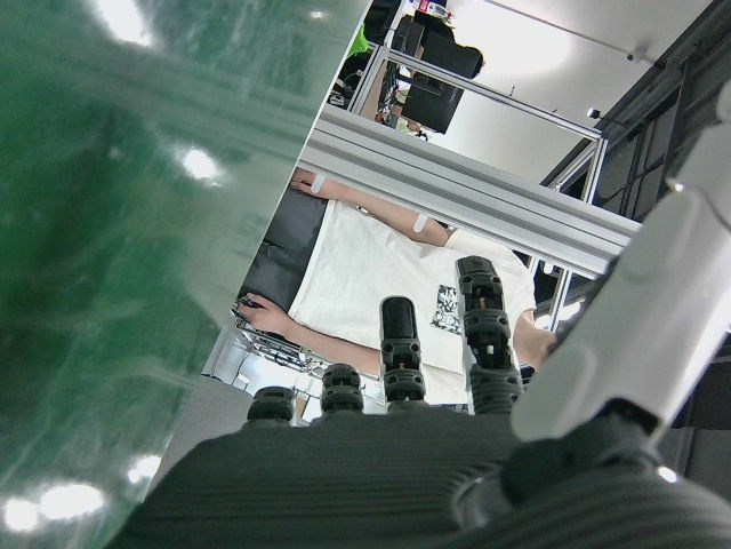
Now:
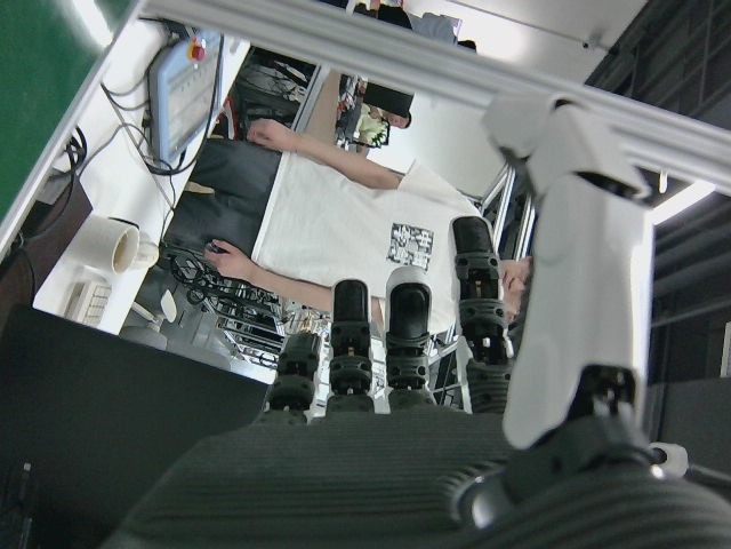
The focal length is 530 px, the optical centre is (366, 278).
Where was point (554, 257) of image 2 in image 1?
moved
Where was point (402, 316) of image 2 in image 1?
moved
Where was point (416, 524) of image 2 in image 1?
on the gripper
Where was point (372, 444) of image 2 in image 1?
on the gripper
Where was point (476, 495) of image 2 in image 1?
on the gripper
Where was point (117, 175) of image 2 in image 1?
hidden
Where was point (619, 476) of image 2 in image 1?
on the gripper
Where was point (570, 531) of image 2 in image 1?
on the gripper
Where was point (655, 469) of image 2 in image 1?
on the gripper
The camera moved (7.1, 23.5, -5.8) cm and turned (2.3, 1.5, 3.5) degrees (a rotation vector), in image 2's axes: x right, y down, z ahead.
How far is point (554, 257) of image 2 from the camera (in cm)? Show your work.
In image 1: it moved, so can't triangulate
Estimated depth: about 11.9 cm
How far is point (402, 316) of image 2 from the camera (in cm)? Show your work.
In image 1: it moved, so can't triangulate
Estimated depth: about 22.0 cm
